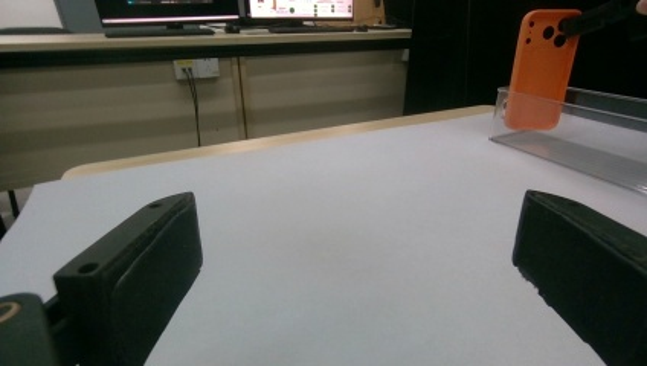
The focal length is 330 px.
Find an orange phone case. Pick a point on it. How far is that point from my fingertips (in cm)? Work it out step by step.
Where the fingertips would meet: at (352, 205), depth ≈ 11.4 cm
Orange phone case: at (545, 57), depth ≈ 43.6 cm
Ahead = object depth - fingertip depth = 43.6 - 11.4 = 32.2 cm
Right of the fingertips ≈ 28.4 cm
Down from the fingertips ≈ -17.5 cm
Total distance = sqrt(ahead^2 + right^2 + down^2) = sqrt(32.2^2 + 28.4^2 + (-17.5)^2) = 46.4 cm
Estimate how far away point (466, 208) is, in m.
0.316
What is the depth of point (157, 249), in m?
0.070
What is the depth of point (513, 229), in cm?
28.4
